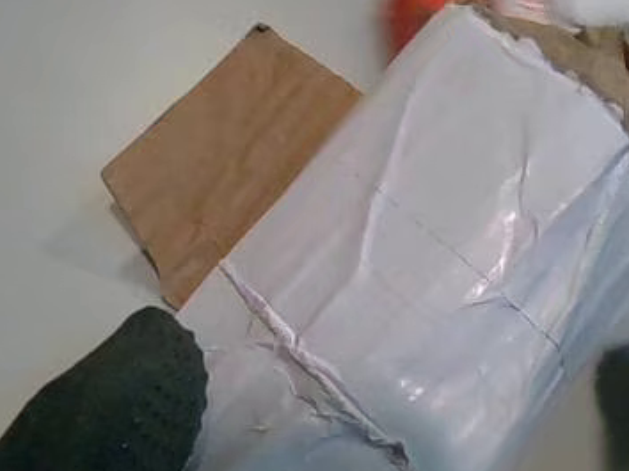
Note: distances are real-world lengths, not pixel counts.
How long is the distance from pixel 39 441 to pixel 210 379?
0.89 inches

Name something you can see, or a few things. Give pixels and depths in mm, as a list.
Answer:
- crumpled white paper box (414,313): 86 mm

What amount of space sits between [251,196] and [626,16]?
0.094 m

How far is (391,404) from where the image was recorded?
85mm

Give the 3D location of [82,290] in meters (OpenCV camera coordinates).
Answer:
(-0.037, 0.009, 0.118)

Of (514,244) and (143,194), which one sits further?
(143,194)

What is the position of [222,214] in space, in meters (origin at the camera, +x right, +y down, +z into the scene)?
(-0.014, -0.003, 0.116)

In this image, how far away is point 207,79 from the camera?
0.140 metres

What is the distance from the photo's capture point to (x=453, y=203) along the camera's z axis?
0.092m

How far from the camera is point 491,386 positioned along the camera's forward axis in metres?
0.085

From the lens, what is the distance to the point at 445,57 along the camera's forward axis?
109 millimetres

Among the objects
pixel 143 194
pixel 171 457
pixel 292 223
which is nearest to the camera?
pixel 171 457

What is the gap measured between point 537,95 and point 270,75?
0.055 meters

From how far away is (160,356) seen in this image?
86 mm

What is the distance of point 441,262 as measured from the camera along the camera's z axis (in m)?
0.088

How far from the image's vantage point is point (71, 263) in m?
0.121
